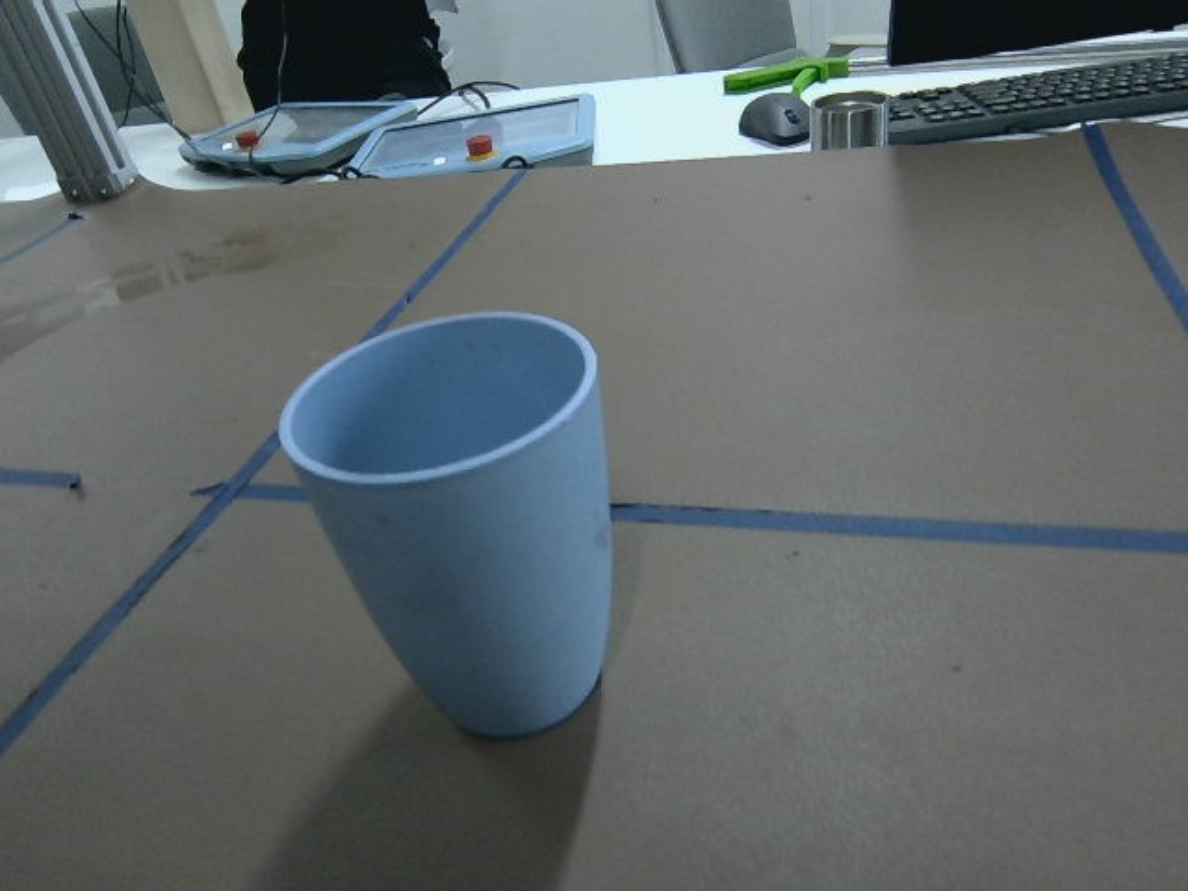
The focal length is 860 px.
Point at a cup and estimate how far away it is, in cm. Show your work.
Location: (442, 444)
Endpoints: (431, 321), (466, 730)
Span in the image = sqrt((466 - 431)^2 + (730 - 321)^2) = 410 px
Physical span: about 12.0 cm
Distance from the camera = focal length * physical span / span in the image = 860 * 12.0 / 410 = 25.2 cm
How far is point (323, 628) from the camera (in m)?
0.300
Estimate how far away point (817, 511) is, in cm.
31.4
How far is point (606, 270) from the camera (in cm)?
51.0
